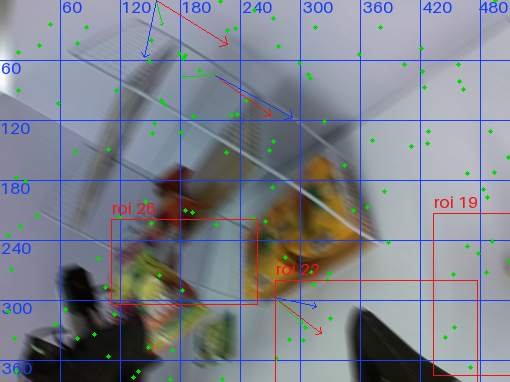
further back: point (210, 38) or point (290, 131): Point (290, 131)
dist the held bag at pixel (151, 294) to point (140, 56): 57 cm
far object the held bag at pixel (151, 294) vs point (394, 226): Point (394, 226)
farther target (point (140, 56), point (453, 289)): Point (140, 56)
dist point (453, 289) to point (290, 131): 52 cm
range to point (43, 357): 22 cm
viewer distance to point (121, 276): 21 cm
